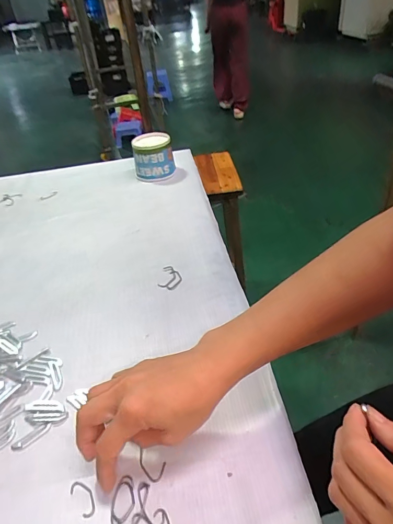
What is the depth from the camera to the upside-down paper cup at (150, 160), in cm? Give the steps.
Edges: (149, 132), (157, 181)
Physical span across the view: about 10.4 cm
Span in the image = sqrt((157 - 149)^2 + (181 - 132)^2) = 50 px
Focal length: about 370 px
Distance from the camera = focal length * physical span / span in the image = 370 * 10.4 / 50 = 77.0 cm
